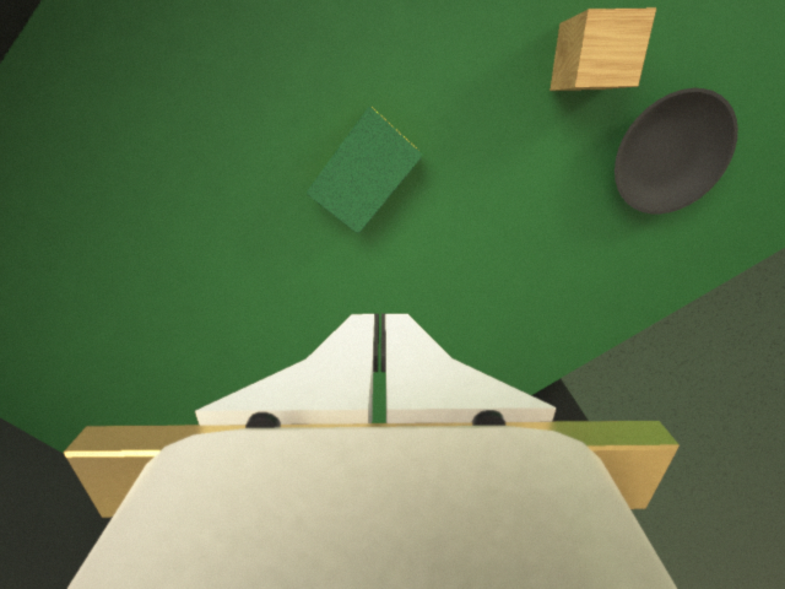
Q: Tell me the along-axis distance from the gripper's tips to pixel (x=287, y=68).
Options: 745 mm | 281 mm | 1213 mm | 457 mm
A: 281 mm
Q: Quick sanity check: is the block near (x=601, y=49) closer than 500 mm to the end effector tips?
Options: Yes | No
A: Yes
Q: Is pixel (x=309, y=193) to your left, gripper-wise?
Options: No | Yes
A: Yes
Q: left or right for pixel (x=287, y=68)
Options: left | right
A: left
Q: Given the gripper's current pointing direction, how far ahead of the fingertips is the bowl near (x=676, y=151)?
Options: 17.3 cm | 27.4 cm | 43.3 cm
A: 27.4 cm
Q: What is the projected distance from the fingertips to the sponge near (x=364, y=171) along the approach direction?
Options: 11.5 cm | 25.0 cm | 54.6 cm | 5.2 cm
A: 25.0 cm
